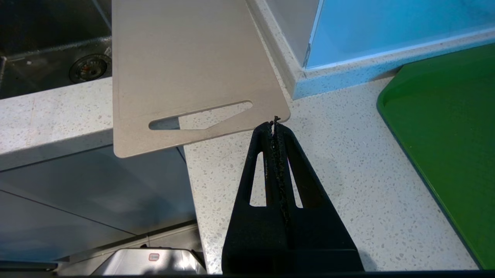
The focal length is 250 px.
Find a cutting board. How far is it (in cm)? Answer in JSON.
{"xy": [193, 66], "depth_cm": 39.9}
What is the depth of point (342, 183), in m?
0.319
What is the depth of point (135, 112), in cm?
36.0
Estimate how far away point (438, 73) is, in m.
0.375
